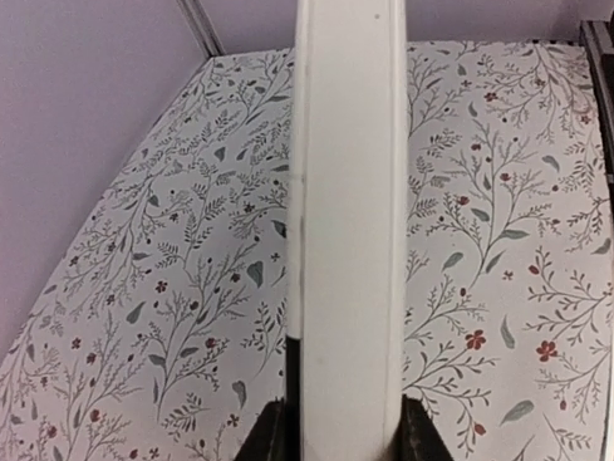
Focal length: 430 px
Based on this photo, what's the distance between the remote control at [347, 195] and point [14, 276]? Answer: 63.0 cm
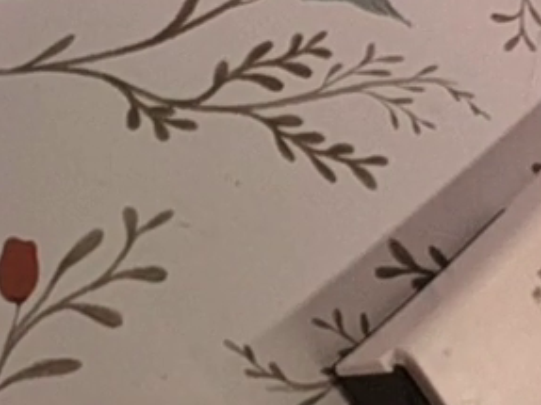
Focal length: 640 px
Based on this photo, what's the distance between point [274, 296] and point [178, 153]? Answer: 3.1 cm
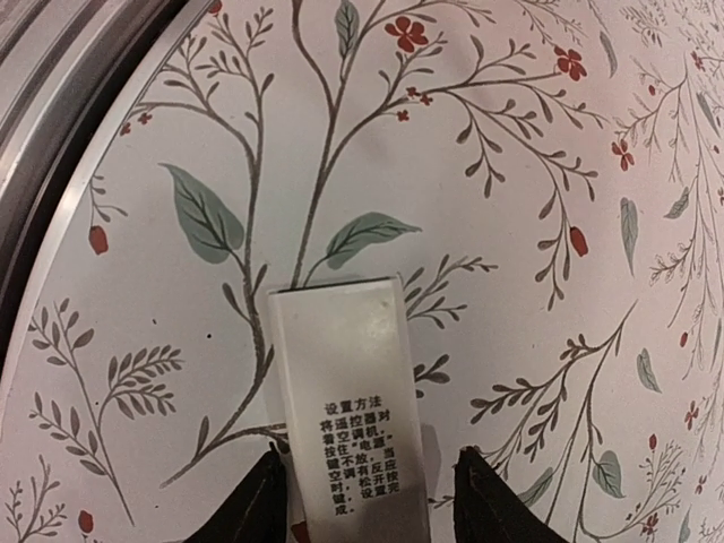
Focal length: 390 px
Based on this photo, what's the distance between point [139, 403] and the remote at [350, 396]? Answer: 6.1 cm
